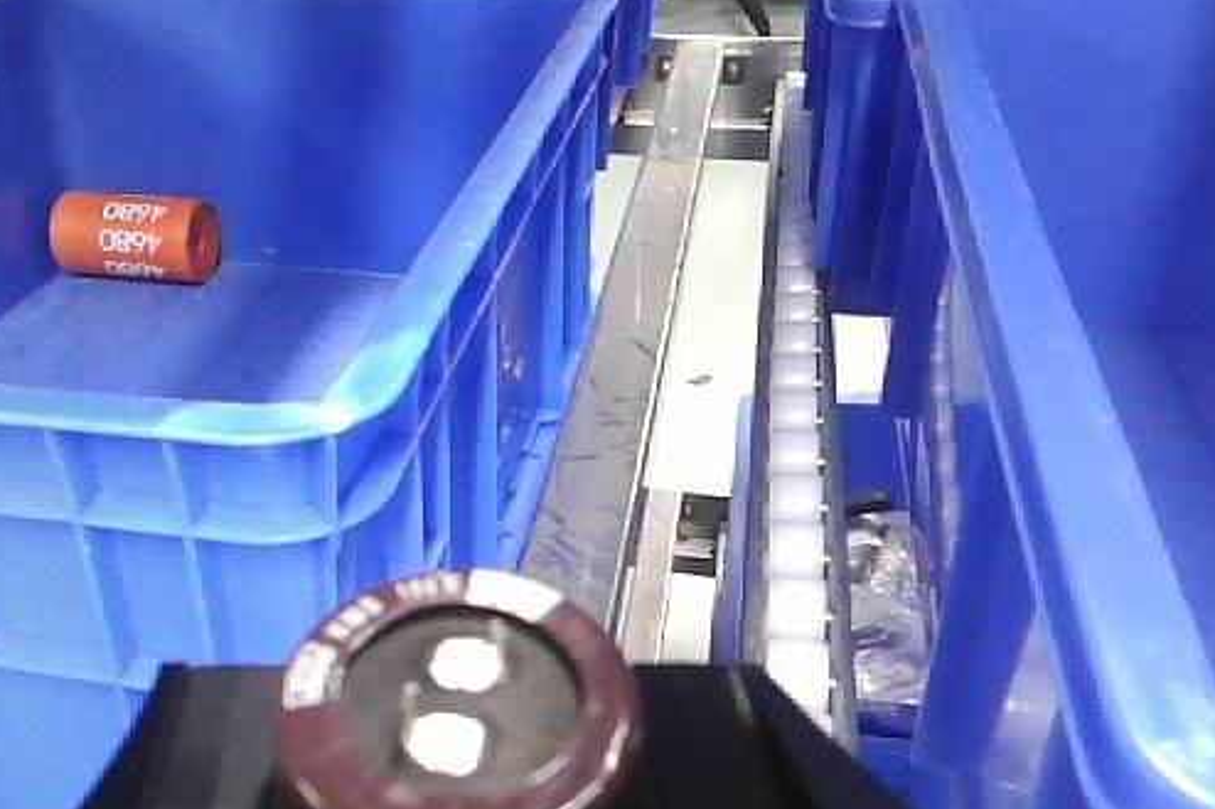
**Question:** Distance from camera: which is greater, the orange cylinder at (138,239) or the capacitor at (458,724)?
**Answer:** the orange cylinder

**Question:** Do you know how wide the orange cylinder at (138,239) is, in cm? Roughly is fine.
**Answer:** 5 cm

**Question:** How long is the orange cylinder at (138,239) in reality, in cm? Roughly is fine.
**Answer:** 9 cm

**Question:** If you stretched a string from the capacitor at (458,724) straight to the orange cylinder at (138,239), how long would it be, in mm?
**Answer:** 615 mm

